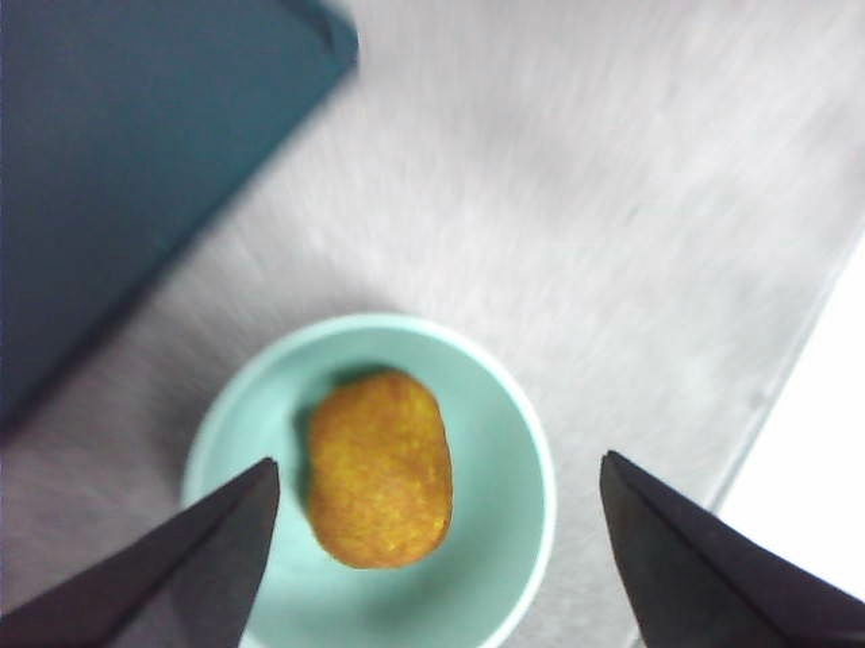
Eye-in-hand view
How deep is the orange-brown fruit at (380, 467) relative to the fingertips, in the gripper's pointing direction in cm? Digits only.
7.6

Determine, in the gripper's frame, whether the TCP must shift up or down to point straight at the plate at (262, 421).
down

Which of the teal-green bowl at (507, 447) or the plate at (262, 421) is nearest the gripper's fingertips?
teal-green bowl

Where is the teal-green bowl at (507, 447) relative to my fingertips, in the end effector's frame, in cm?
2.4 right, then 5.6 down, then 9.9 forward

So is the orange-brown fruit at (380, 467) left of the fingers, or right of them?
left

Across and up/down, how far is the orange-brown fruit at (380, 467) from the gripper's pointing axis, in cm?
2.3 left, then 5.0 down

